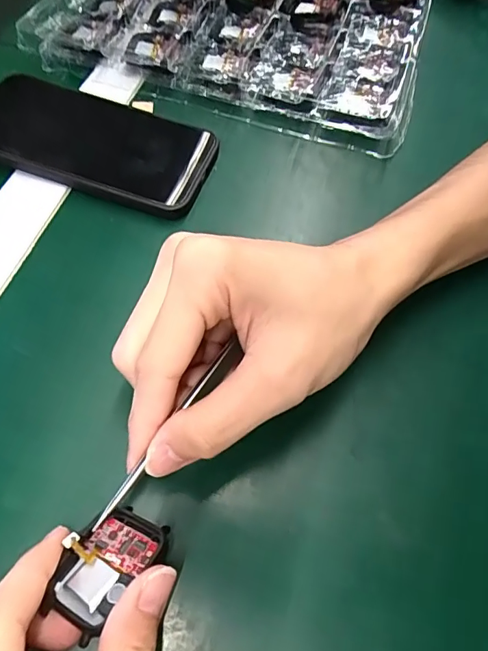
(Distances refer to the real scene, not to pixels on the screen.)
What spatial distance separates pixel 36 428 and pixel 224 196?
0.184 meters

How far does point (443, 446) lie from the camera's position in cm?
24.0

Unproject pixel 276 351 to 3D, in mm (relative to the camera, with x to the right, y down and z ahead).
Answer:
(13, 10, 189)

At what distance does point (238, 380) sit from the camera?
18.7 cm

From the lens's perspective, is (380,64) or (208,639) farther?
(380,64)

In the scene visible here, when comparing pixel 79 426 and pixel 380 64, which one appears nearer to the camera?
pixel 79 426

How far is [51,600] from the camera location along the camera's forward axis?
179 mm

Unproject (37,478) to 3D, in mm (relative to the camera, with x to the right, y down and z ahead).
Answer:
(-96, 71, 218)

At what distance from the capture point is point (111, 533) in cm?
19.8

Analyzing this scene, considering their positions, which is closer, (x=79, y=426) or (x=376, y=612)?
(x=376, y=612)

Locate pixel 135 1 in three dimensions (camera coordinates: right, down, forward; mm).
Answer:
(-92, -273, 390)

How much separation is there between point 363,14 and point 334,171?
179mm

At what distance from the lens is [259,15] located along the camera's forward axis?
38.2 centimetres

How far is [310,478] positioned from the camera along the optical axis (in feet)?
0.750

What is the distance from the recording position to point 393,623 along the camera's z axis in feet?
0.664

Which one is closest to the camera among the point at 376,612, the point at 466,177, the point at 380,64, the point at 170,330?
the point at 170,330

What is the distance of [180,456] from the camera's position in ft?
0.628

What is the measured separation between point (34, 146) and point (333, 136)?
0.205 metres

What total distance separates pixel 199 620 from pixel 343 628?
0.198ft

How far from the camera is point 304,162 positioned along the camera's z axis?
1.085 ft

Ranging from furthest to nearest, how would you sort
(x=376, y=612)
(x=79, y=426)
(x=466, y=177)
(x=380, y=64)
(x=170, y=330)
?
(x=380, y=64) > (x=466, y=177) > (x=79, y=426) > (x=376, y=612) > (x=170, y=330)

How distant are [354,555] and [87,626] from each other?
0.116 meters
